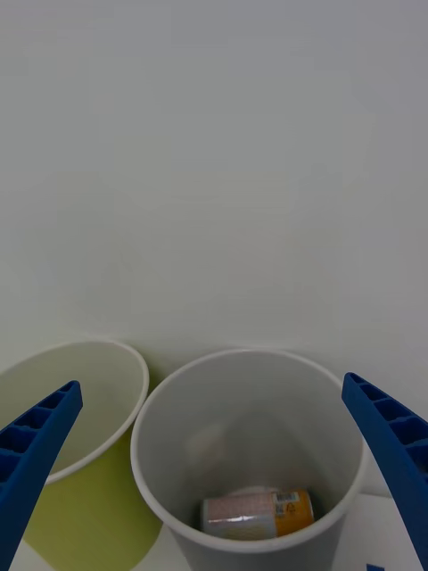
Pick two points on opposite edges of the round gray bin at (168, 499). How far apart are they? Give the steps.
Actual size ≈ 19.1 cm
Opposite edges: (131, 460), (369, 460)
Apparent size = 369 - 131 = 238 px
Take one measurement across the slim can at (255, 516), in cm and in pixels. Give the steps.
Actual size ≈ 12.1 cm
Opposite edges: (202, 521), (312, 511)
Apparent size = sqrt((312 - 202)^2 + (521 - 511)^2) = 110 px
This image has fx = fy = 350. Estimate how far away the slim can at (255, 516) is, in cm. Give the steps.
Depth = focal length * actual size / apparent size = 350 * 12.1 / 110 = 38.5 cm
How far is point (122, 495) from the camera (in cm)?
36.3
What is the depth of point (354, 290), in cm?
34.3
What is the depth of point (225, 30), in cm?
27.6
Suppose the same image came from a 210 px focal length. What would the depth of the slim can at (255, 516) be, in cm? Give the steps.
Depth = focal length * actual size / apparent size = 210 * 12.1 / 110 = 23.1 cm
